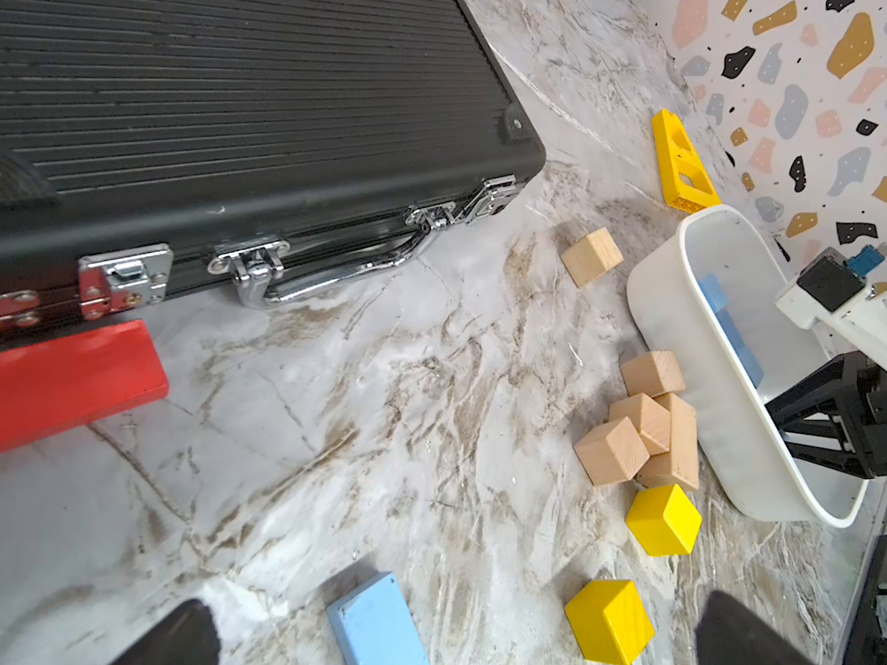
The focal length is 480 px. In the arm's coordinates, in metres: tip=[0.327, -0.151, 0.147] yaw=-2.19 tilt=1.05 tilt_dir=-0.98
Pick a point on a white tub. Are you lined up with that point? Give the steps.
White tub: at (777, 488)
Where the gripper would land if it went straight down: (282, 618)
Gap right in the image ≈ 0.329 m
Gap up in the image ≈ 0.076 m
Image right, in the arm's axes = (cos(yaw), sin(yaw)) = (cos(-2.19), sin(-2.19)) = (-0.580, -0.814)
Image up, in the arm's axes = (-sin(yaw), cos(yaw)) = (0.814, -0.580)
Move = gap right × image right + gap up × image up = 0.329 × (-0.580, -0.814) + 0.076 × (0.814, -0.580) = (-0.129, -0.312) m
Goal = tip + move = (0.327, -0.151) + (-0.129, -0.312) = (0.198, -0.463) m
Length of the move = √((-0.129)² + (-0.312)²) = 0.338 m
Lined up (within 0.02 m)? 0.338 ≥ 0.02, so no
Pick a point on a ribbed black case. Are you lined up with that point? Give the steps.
Ribbed black case: at (204, 72)
Where the gripper would land if it went straight down: (282, 618)
Gap right in the image ≈ -0.077 m
Gap up in the image ≈ 0.180 m
Image right, in the arm's axes = (cos(yaw), sin(yaw)) = (cos(-2.19), sin(-2.19)) = (-0.580, -0.814)
Image up, in the arm's axes = (-sin(yaw), cos(yaw)) = (0.814, -0.580)
Move = gap right × image right + gap up × image up = -0.077 × (-0.580, -0.814) + 0.180 × (0.814, -0.580) = (0.191, -0.042) m
Goal = tip + move = (0.327, -0.151) + (0.191, -0.042) = (0.518, -0.193) m
Length of the move = √(0.191² + (-0.042)²) = 0.196 m
Lined up (within 0.02 m)? 0.196 ≥ 0.02, so no
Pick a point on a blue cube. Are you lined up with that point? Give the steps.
Blue cube: at (371, 620)
Where the gripper would land if it went straight down: (282, 618)
Gap right in the image ≈ 0.034 m
Gap up in the image ≈ -0.001 m
Image right, in the arm's axes = (cos(yaw), sin(yaw)) = (cos(-2.19), sin(-2.19)) = (-0.580, -0.814)
Image up, in the arm's axes = (-sin(yaw), cos(yaw)) = (0.814, -0.580)
Move = gap right × image right + gap up × image up = 0.034 × (-0.580, -0.814) + (-0.001) × (0.814, -0.580) = (-0.021, -0.027) m
Goal = tip + move = (0.327, -0.151) + (-0.021, -0.027) = (0.306, -0.178) m
Length of the move = √((-0.021)² + (-0.027)²) = 0.034 m
Lined up (within 0.02 m)? 0.034 ≥ 0.02, so no
